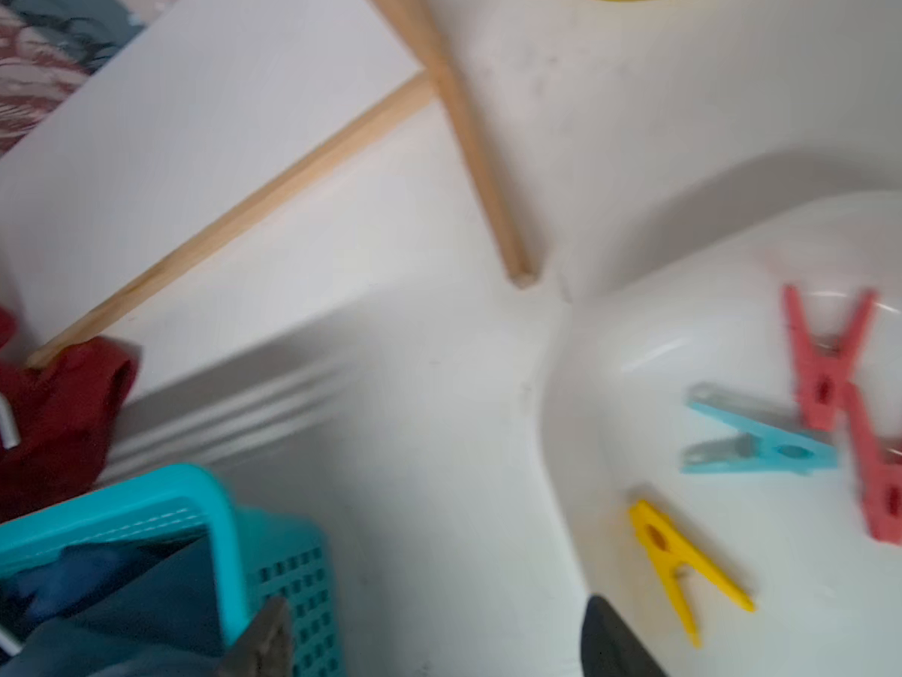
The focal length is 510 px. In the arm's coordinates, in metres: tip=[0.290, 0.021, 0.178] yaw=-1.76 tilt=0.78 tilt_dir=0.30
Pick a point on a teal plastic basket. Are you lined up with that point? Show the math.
Teal plastic basket: at (271, 556)
Going straight down, the gripper lands at: (552, 536)
Gap right in the picture: about -0.130 m
Gap up in the picture: about -0.017 m
Picture right, in the arm's axes = (cos(yaw), sin(yaw)) = (cos(-1.76), sin(-1.76)) = (-0.188, -0.982)
Picture up, in the arm's axes = (-sin(yaw), cos(yaw)) = (0.982, -0.188)
Move = gap right * picture right + gap up * picture up = -0.130 * (-0.188, -0.982) + (-0.017) * (0.982, -0.188) = (0.008, 0.131) m
Goal = tip + move = (0.290, 0.021) + (0.008, 0.131) = (0.298, 0.152) m
Distance to move = sqrt(0.008^2 + 0.131^2) = 0.131 m
Lined up (within 0.02 m)? 0.131 >= 0.02, so no
